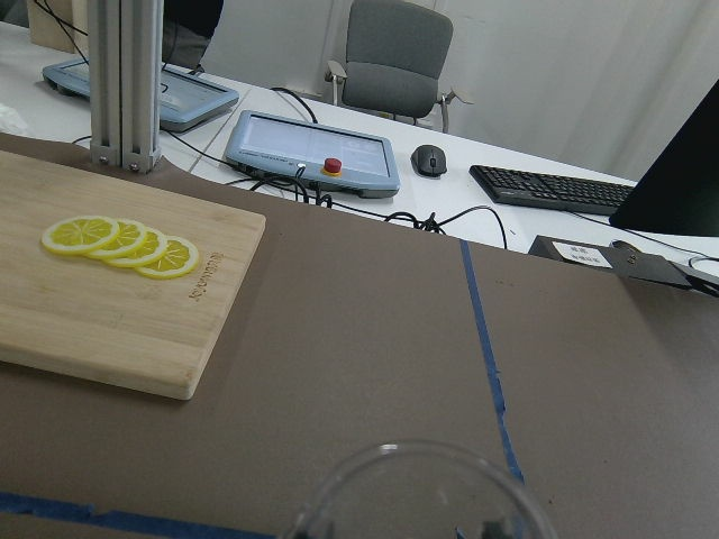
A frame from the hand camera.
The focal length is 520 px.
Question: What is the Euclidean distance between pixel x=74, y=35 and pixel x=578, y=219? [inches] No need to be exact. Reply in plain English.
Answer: A straight line from pixel x=74, y=35 to pixel x=578, y=219 would be 44in long.

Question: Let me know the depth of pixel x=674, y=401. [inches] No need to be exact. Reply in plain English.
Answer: The range from the camera to pixel x=674, y=401 is 19in.

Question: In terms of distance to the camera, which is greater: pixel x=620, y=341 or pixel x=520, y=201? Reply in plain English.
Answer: In this photo, of pixel x=620, y=341 and pixel x=520, y=201, the more distant one is pixel x=520, y=201.

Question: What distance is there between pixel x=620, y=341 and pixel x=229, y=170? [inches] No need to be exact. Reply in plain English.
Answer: The distance from pixel x=620, y=341 to pixel x=229, y=170 is 25in.

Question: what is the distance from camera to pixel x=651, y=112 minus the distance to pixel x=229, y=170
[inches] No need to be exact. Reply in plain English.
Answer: Depth-wise, pixel x=651, y=112 exceeds pixel x=229, y=170 by 48in.

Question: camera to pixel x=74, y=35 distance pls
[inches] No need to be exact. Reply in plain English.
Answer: Measured from the camera, pixel x=74, y=35 is 43in away.

